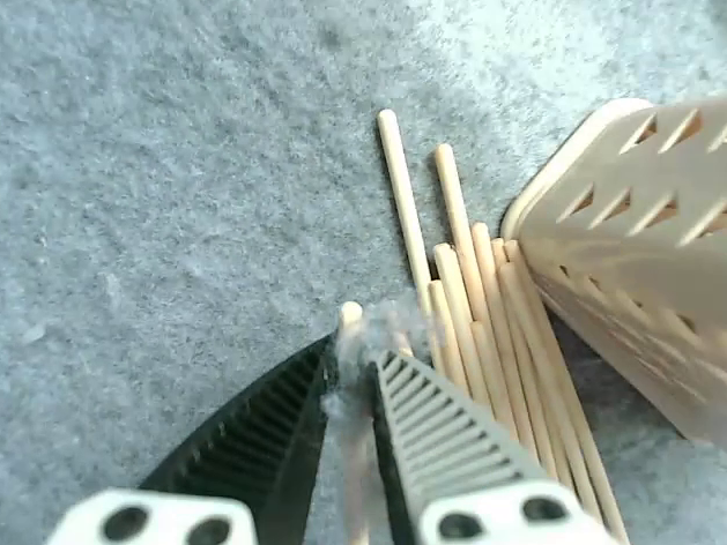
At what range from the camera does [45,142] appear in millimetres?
150

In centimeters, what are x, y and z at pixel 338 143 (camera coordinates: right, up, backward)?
(-0.8, 4.1, -16.6)

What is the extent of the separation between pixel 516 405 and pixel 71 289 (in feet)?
0.51

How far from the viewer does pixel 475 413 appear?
0.10 meters

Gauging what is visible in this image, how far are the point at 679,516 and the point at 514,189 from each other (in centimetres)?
16.8

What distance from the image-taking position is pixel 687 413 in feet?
0.62

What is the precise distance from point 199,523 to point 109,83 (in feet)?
0.42

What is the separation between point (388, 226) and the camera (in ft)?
0.57

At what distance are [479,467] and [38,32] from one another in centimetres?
15.7

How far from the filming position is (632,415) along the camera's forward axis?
0.21 m

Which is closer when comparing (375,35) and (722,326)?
(722,326)

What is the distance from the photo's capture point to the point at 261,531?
76 mm

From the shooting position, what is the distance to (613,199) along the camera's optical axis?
143mm

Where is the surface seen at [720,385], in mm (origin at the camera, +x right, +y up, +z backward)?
(85, -27, -125)

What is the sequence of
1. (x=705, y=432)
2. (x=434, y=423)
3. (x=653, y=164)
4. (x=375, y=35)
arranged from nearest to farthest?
1. (x=434, y=423)
2. (x=653, y=164)
3. (x=375, y=35)
4. (x=705, y=432)

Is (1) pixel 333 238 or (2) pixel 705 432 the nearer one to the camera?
(1) pixel 333 238

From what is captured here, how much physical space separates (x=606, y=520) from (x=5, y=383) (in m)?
0.23

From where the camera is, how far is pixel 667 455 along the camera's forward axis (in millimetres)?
220

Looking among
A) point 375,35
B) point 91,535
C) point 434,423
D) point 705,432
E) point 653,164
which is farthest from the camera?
point 705,432

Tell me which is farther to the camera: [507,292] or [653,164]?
[507,292]

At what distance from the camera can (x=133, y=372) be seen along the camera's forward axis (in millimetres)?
168

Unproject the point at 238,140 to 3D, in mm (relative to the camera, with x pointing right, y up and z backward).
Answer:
(-38, 40, -159)

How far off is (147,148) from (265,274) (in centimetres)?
5.1
